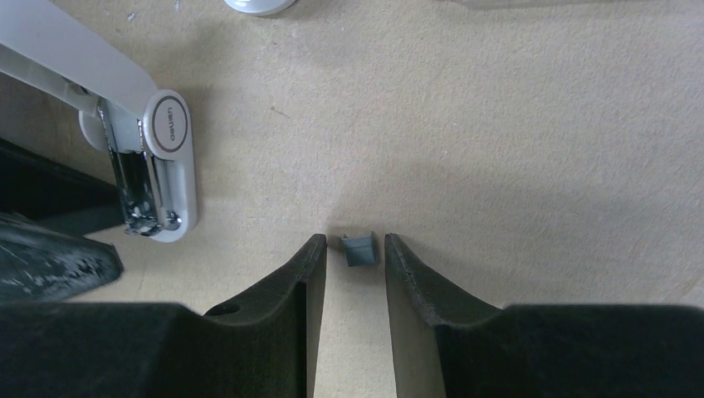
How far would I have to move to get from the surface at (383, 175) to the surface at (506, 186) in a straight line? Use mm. 48
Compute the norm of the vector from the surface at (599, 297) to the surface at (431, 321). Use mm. 125
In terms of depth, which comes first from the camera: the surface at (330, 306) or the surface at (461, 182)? surface at (461, 182)
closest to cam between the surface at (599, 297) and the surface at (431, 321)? surface at (431, 321)
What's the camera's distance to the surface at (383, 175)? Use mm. 144
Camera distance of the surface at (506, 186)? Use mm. 139
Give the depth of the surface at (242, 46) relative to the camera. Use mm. 135
